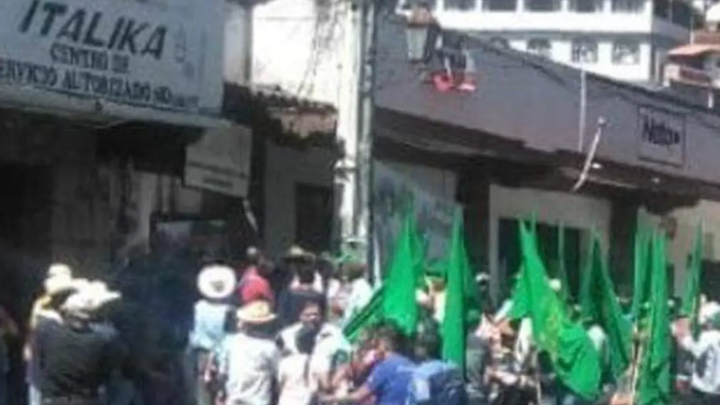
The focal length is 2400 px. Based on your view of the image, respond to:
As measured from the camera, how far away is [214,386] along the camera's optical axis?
22.6 metres

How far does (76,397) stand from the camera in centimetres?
1634

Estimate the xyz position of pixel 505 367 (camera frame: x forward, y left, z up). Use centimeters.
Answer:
(2428, -147, -167)

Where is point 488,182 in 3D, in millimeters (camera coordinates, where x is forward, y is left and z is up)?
(33125, -1775, 274)

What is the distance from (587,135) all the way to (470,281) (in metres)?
12.5

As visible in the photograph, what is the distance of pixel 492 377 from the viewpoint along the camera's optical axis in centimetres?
2379

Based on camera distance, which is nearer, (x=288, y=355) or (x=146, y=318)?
(x=288, y=355)

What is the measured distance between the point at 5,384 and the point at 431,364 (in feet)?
13.6

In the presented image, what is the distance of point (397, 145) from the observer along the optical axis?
29555mm

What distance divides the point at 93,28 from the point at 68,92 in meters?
0.79

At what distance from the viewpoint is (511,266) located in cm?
3452

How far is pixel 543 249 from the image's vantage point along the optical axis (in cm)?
3583

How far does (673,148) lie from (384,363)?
67.6 ft

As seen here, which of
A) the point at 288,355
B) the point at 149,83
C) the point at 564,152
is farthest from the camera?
the point at 564,152

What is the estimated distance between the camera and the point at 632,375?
23.0 metres

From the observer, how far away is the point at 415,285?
22.1 meters

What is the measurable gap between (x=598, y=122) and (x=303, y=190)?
8.37 meters

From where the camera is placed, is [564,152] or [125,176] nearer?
[125,176]

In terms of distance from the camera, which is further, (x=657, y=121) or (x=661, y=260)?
(x=657, y=121)

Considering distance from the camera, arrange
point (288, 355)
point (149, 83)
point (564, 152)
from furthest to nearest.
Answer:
point (564, 152) > point (149, 83) > point (288, 355)

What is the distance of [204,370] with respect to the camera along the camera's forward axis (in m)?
22.8

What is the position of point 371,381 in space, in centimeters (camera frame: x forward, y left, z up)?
(1892, -9, -142)

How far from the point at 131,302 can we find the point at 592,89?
13715mm
